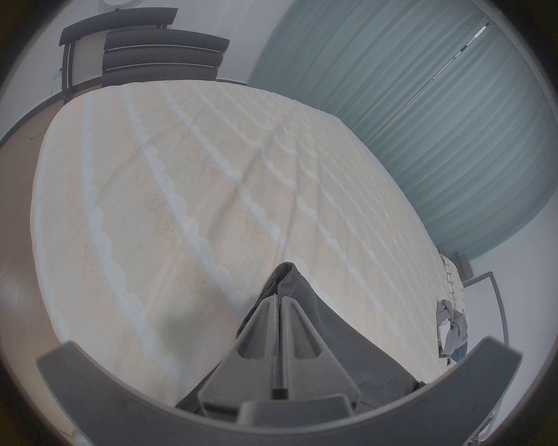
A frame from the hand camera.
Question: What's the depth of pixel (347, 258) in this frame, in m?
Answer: 0.22 metres

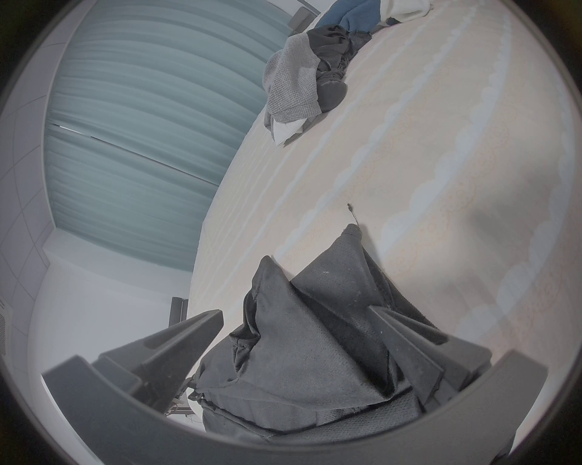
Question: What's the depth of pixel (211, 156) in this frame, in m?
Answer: 1.27 metres

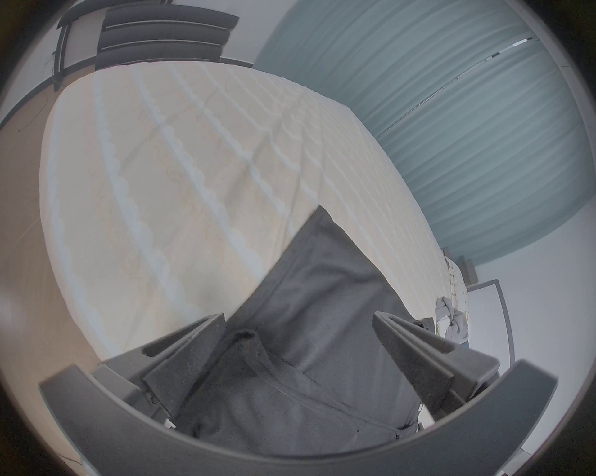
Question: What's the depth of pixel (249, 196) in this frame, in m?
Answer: 0.19 metres

